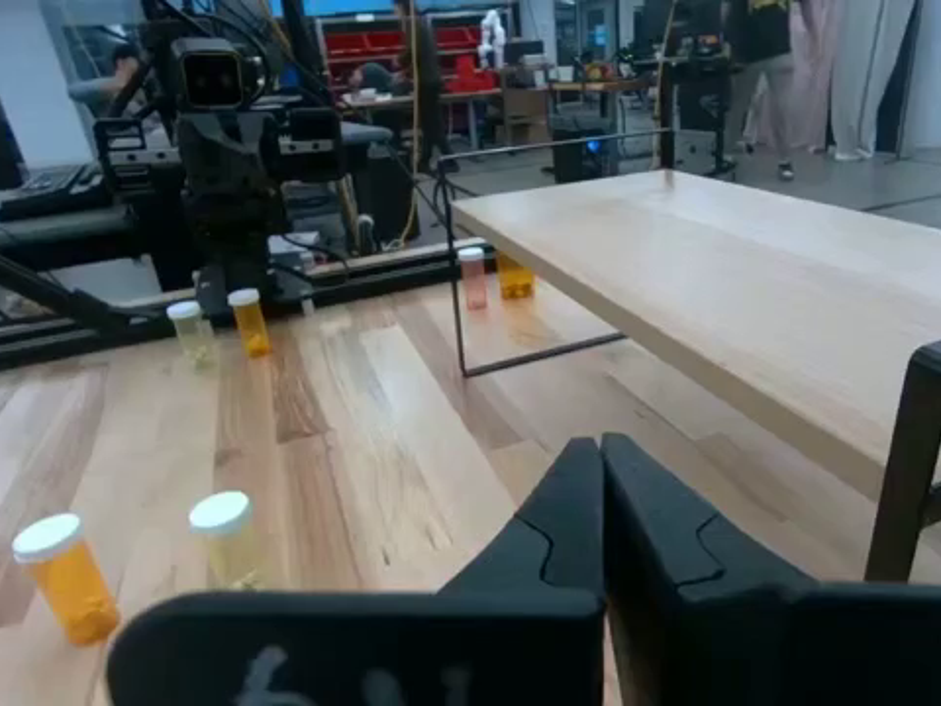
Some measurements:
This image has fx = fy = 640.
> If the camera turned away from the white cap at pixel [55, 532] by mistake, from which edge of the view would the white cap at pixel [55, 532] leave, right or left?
Left.
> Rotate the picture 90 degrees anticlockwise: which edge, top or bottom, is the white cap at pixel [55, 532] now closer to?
Bottom.
